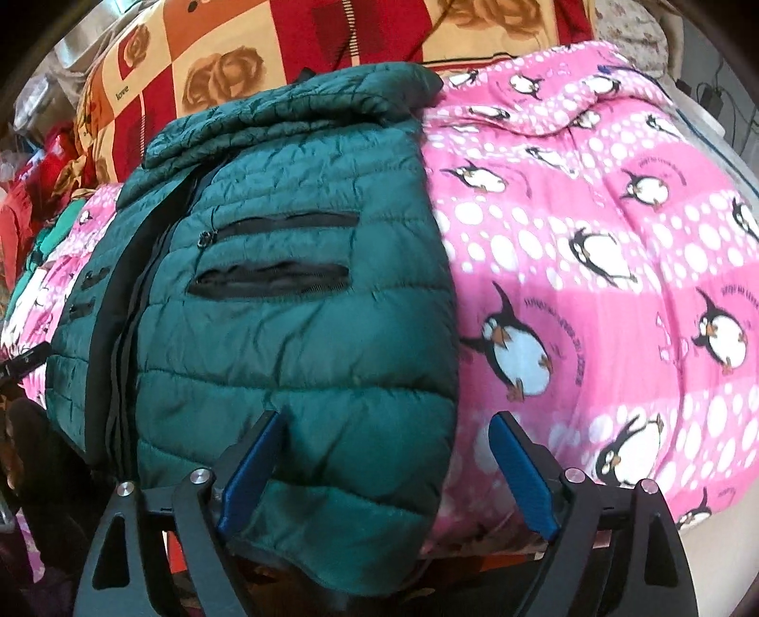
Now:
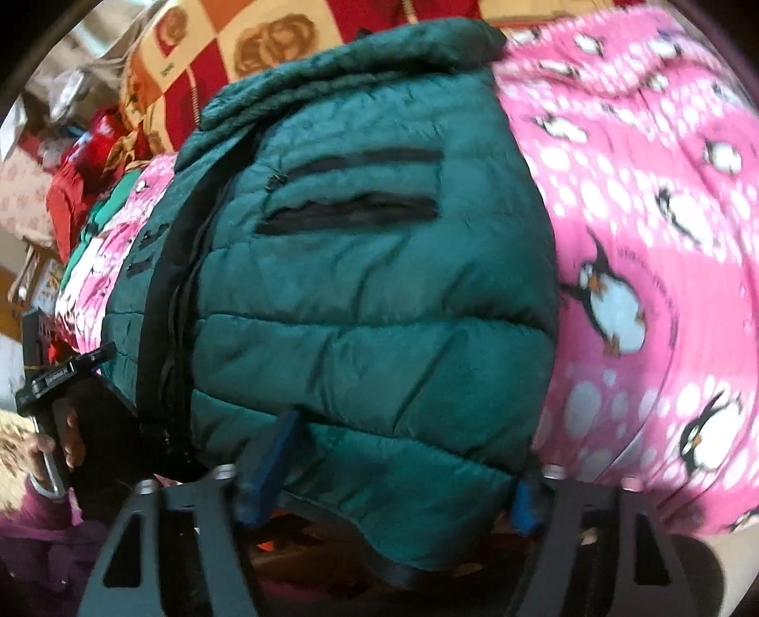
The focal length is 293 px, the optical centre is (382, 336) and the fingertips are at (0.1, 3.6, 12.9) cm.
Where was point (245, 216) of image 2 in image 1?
[179, 272]
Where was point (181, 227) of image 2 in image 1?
[121, 276]
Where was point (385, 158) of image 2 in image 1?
[306, 222]
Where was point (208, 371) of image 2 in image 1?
[151, 424]
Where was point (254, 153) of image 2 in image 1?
[189, 203]
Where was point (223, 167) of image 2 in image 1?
[160, 215]
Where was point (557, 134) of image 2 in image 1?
[475, 185]
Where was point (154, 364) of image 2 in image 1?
[100, 413]
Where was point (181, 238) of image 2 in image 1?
[120, 287]
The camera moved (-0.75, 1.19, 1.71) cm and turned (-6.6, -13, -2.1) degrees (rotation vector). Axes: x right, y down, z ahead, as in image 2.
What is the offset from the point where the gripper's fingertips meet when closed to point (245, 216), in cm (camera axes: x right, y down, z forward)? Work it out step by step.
Same point in image 1: (179, 272)
Lens distortion: too large to triangulate
Depth ~ 16.9 cm
Right of the camera ~ -9.2 cm
Down from the camera ~ -8.1 cm
Offset = (right, down, depth) - fingertips = (-9.2, -8.1, 16.9) - (0.1, 3.6, 12.9) = (-9.3, -11.7, 4.0) cm
Is that point where the fingertips would close? no
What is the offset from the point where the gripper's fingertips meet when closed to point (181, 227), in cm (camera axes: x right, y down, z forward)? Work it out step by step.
Same point in image 1: (121, 276)
Lens distortion: too large to triangulate
Depth ~ 18.9 cm
Right of the camera ~ -16.7 cm
Down from the camera ~ -9.1 cm
Offset = (right, down, depth) - fingertips = (-16.7, -9.1, 18.9) - (0.1, 3.6, 12.9) = (-16.8, -12.7, 6.0) cm
Is that point where the fingertips would close? no
